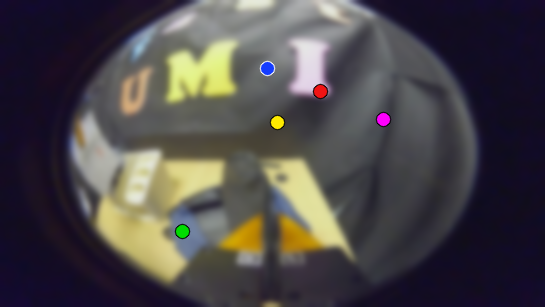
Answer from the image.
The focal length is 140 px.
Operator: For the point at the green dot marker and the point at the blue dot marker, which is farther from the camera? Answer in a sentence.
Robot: Of the point at the green dot marker and the point at the blue dot marker, the camera is farther from the point at the blue dot marker.
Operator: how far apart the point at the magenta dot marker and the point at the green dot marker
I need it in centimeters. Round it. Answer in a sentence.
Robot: The real-world distance between the point at the magenta dot marker and the point at the green dot marker is approximately 107 centimeters.
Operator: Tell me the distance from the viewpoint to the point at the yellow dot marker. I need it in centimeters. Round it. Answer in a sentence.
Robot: The camera's distance to the point at the yellow dot marker comes out to 59 centimeters.
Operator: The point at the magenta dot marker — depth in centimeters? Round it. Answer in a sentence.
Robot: Looking through the camera, the point at the magenta dot marker is about 55 centimeters away.
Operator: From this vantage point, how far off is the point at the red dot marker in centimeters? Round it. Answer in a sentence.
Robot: The point at the red dot marker is at a depth of 49 centimeters.
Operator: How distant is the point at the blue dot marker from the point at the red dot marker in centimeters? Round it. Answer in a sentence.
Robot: The point at the red dot marker and the point at the blue dot marker sit about 25 centimeters from each other.
